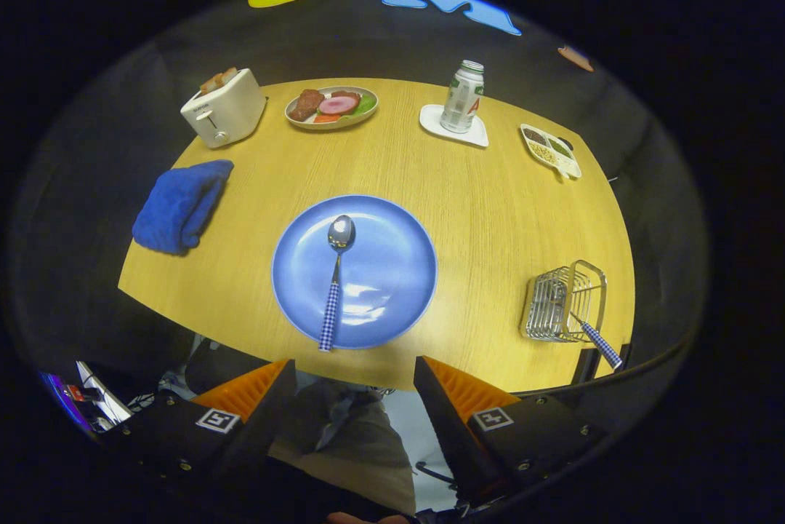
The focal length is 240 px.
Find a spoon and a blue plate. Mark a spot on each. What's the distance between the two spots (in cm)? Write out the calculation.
Spoon: at (336, 276), depth: about 29.8 cm
Blue plate: at (388, 262), depth: about 30.1 cm
Gap in the image plane: about 7.0 cm
Depth gap = 30.1 - 29.8 = 0.3 cm
Distance = sqrt(gap in the image plane^2 + depth gap^2) = sqrt(7.0^2 + 0.3^2) = 7.0 cm
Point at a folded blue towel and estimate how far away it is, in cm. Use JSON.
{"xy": [182, 206], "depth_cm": 28.3}
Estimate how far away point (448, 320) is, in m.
0.28
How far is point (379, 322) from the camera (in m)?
0.28
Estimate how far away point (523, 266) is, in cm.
28.7
